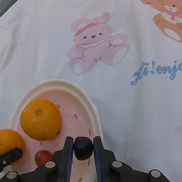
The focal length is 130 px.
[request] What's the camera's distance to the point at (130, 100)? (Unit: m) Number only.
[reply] 0.147
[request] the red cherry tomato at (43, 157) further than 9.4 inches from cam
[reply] no
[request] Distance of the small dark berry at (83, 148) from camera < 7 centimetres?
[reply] no
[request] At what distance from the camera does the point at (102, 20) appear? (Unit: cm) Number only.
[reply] 22.4
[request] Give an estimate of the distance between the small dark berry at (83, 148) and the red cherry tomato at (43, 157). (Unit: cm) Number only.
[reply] 9.1
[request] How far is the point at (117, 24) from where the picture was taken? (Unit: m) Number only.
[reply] 0.202
